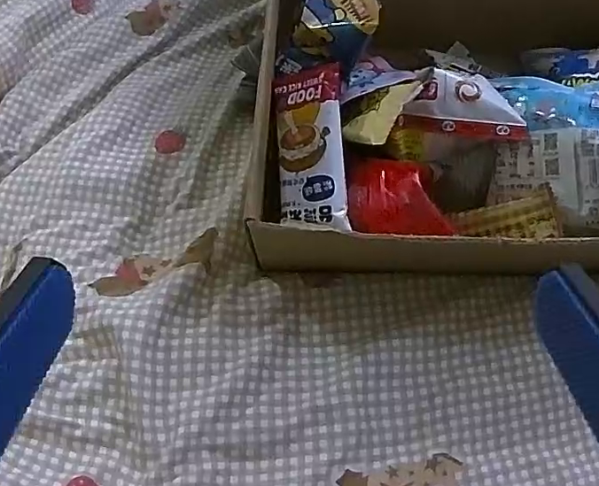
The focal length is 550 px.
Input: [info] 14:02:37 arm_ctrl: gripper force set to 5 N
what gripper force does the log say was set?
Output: 5 N
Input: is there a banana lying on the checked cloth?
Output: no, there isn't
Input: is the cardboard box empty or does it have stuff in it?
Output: it has stuff in it
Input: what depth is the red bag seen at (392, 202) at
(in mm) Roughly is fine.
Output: 291 mm
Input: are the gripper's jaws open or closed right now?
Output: the gripper is open, with its two blue jaws wide apart.
